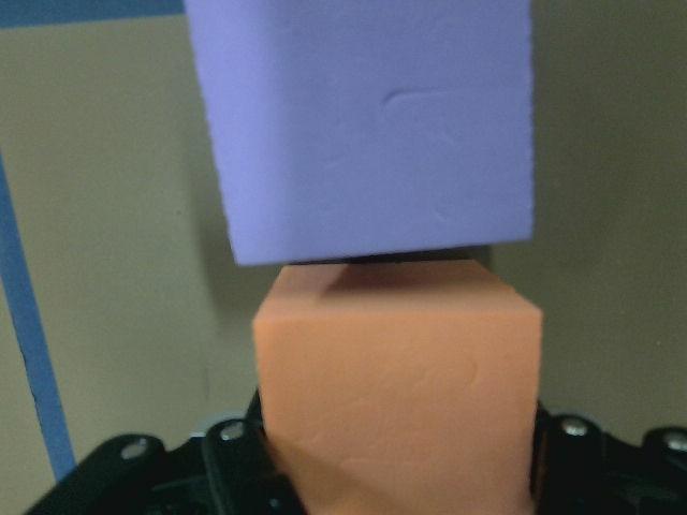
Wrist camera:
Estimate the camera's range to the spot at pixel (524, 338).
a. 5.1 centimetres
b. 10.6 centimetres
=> b
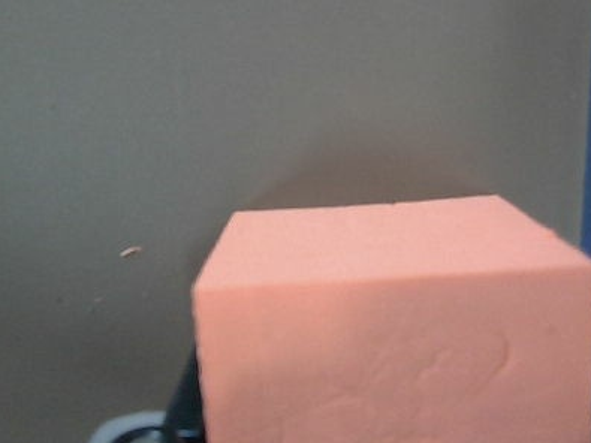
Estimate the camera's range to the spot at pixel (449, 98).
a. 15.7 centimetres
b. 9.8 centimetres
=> a
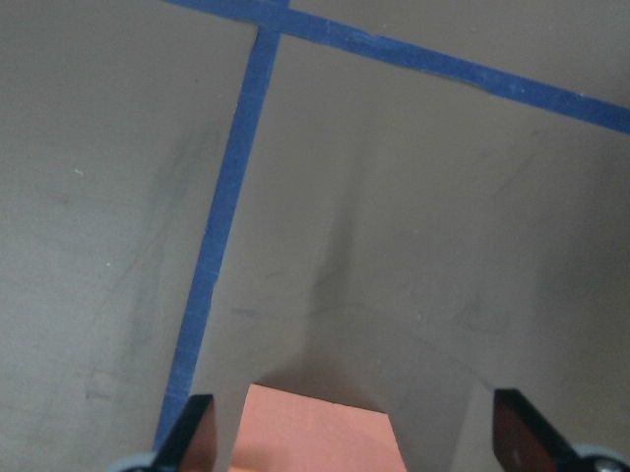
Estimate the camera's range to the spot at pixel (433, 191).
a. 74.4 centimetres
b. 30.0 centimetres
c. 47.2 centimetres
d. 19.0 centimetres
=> d
